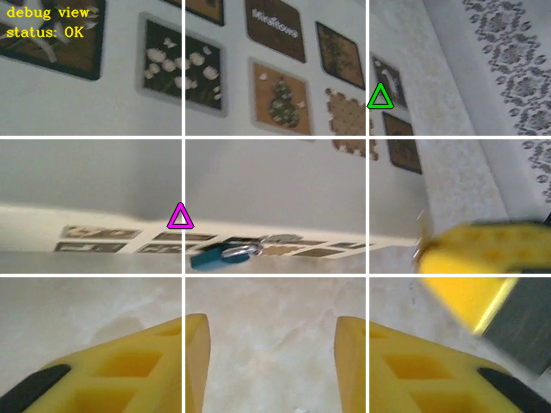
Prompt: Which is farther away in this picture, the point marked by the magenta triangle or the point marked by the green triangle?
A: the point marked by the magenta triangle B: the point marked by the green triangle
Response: B

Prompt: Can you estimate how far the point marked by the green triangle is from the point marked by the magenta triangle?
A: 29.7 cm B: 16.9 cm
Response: B

